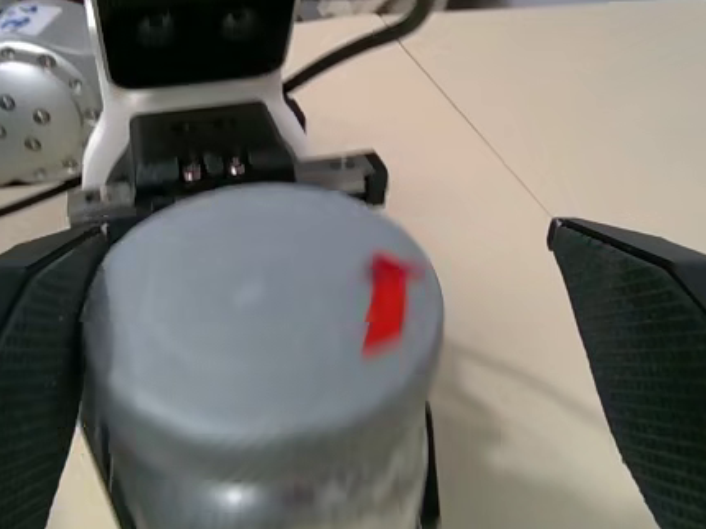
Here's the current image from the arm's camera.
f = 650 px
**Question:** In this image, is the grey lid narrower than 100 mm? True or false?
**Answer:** True

